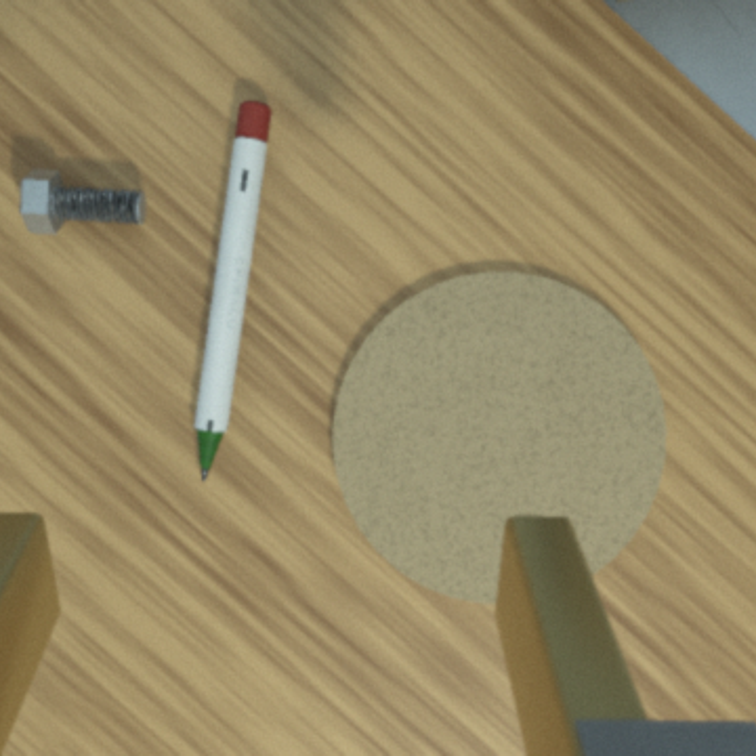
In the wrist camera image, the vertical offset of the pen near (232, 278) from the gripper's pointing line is 0.6 cm up.
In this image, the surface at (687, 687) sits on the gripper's right.
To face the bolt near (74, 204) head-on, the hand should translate 6.3 cm left and 2.5 cm up.
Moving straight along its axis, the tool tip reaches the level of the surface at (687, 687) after 7.5 cm.
